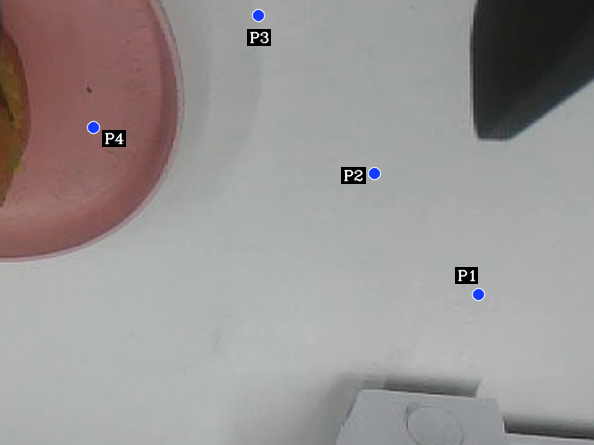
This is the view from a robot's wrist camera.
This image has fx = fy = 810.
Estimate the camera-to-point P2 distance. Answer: 43.9 cm.
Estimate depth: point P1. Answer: 50.0 cm.
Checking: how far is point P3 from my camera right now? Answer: 38.0 cm.
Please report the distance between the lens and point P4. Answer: 40.2 cm.
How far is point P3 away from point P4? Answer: 9.7 cm.
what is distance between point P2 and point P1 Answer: 11.5 cm.
